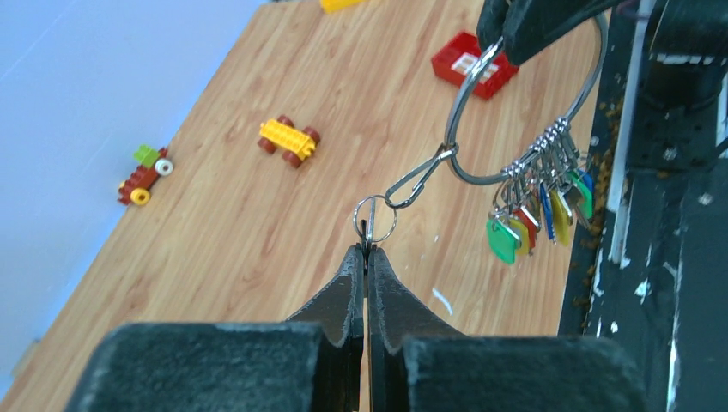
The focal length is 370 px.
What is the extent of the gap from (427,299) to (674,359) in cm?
21.3

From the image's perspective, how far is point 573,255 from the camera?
0.37m

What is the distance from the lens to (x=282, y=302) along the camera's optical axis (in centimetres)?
45.6

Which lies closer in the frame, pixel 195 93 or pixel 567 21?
pixel 567 21

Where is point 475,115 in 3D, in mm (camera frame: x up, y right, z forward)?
(123, 137, 486)

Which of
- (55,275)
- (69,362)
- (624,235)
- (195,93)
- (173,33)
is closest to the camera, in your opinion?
(624,235)

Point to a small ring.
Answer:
(375,218)

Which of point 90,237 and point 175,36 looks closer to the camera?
point 90,237

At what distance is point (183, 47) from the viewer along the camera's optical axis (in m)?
0.71

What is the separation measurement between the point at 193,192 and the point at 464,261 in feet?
1.51

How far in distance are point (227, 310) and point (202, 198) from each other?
21.2 cm

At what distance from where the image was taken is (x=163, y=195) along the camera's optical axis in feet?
2.11

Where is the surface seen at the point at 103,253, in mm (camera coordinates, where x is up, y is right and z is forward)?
(-76, -456, 627)

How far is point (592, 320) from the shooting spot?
13.19 inches

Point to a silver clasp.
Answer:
(419, 178)

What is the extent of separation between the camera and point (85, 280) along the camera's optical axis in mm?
612

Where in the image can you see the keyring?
[480,181]

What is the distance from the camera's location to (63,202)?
0.59 meters

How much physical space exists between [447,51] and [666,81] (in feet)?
0.86

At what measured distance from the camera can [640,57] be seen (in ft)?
1.46
